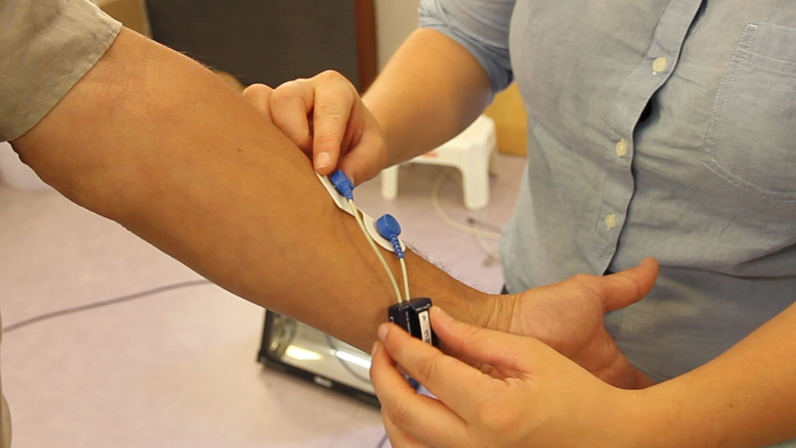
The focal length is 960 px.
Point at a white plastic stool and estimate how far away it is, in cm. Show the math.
Position in the image: (461, 158)
Opposite edges: (381, 190), (494, 149)
Span in the image = √((494 − 381)² + (190 − 149)²) = 120 px
Actual span ≈ 28.0 cm
Distance = focal length × actual span / span in the image = 960 × 28.0 / 120 = 224.0 cm
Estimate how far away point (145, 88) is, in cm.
80.2
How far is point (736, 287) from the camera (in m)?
0.961
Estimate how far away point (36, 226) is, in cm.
220.0
